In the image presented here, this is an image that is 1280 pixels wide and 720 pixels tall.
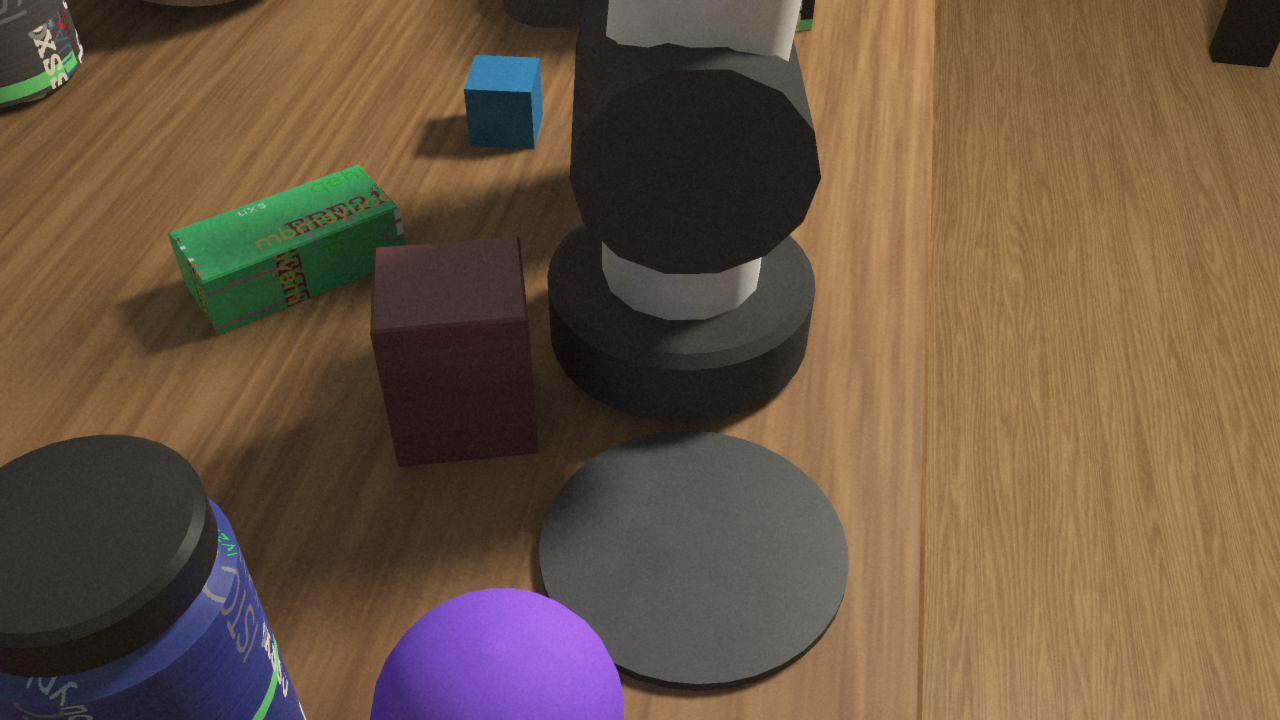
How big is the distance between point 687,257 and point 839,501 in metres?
0.101

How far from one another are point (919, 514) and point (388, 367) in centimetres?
18.7

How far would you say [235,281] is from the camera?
44.4cm

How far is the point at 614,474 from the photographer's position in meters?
0.401

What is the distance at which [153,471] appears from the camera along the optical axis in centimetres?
25.2

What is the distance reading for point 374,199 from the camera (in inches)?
18.66

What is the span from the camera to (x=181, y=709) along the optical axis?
0.250 meters

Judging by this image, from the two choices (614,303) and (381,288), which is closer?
(381,288)

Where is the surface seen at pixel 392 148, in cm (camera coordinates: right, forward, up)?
(-11.9, 55.0, 10.2)

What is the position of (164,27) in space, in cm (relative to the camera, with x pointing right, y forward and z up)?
(-26.3, 63.2, 18.4)

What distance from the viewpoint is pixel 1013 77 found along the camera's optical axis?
190.2cm

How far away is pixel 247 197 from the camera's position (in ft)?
1.708

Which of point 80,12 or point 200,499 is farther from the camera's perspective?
point 80,12

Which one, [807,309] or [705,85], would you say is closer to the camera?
[705,85]

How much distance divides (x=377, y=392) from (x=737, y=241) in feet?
0.504

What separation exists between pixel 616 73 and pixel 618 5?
0.023 m

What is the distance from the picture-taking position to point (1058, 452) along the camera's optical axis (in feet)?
4.296
